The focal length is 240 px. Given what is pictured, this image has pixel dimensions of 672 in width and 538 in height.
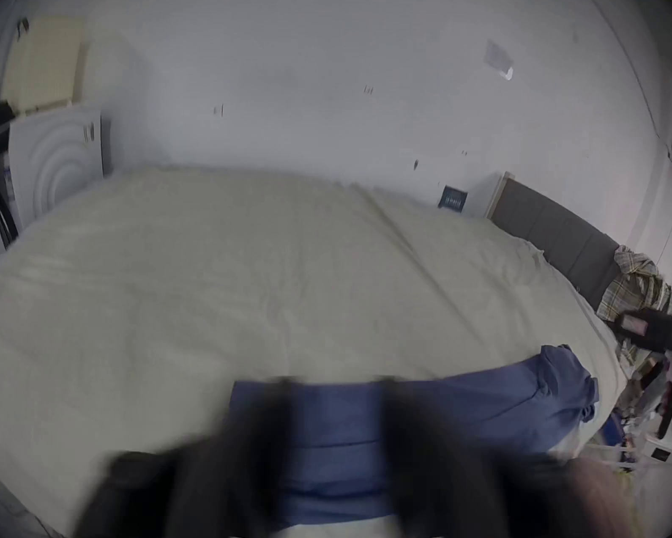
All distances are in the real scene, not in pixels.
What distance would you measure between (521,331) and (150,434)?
2.214 feet

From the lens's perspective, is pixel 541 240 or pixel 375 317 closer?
pixel 375 317

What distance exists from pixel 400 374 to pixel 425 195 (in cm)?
115.8

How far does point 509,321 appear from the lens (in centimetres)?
45.7

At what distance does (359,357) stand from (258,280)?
0.201m

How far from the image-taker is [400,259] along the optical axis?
55.6 centimetres

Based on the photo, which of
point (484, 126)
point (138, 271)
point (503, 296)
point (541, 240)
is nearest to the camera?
point (138, 271)

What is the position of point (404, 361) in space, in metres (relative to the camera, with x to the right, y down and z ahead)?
(0.099, 0.132, 0.319)

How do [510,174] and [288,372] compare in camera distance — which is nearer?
[288,372]

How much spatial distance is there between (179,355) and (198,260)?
194 mm

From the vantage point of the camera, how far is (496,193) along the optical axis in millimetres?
1226

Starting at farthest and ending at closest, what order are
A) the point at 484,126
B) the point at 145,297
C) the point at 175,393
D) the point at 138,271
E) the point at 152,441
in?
the point at 484,126
the point at 138,271
the point at 145,297
the point at 175,393
the point at 152,441

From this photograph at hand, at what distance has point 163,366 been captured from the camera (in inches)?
8.64

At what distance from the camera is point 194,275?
350mm

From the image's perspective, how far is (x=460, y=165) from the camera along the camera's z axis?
3.774 feet

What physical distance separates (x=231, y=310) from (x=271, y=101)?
96.9 cm

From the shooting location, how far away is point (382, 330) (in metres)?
0.361

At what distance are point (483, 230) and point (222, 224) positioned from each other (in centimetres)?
109.4

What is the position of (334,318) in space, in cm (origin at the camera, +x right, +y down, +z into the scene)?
(-0.3, 7.4, 35.7)

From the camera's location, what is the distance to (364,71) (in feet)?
2.736

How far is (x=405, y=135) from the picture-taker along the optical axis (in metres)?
1.036

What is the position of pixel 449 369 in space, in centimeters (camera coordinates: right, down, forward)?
(17.4, 15.4, 32.2)

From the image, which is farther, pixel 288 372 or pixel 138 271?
pixel 138 271
